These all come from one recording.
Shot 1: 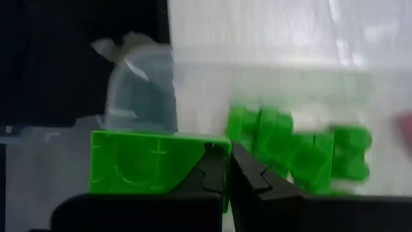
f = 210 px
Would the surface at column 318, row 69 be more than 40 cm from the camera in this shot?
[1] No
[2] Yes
1
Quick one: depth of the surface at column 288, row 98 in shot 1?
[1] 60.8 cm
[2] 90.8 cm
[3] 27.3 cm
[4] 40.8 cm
3
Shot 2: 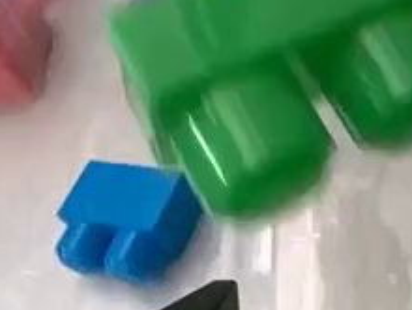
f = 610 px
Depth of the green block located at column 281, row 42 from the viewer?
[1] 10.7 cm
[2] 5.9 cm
1
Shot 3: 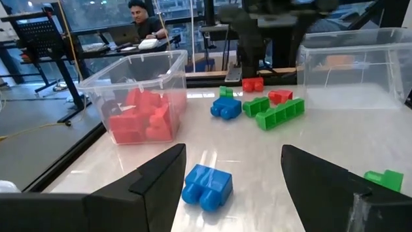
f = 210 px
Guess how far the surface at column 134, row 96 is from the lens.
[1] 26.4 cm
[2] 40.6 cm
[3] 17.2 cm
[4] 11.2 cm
2
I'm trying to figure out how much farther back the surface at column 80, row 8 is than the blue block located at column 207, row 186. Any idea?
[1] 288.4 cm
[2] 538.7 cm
1
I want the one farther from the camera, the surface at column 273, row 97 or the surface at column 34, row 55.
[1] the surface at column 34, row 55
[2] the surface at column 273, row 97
1
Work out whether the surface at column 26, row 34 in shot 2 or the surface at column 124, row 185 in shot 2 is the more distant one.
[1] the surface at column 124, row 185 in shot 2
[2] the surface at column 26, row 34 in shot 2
2
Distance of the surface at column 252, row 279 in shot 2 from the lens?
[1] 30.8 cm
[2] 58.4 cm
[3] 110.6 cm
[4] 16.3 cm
1
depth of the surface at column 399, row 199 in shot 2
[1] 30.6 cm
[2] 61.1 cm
1
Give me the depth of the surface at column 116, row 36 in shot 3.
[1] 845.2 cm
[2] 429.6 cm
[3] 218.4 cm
3
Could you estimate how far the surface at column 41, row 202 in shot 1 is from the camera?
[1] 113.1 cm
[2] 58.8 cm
1
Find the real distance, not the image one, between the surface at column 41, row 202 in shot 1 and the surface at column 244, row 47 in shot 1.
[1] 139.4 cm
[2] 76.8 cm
1
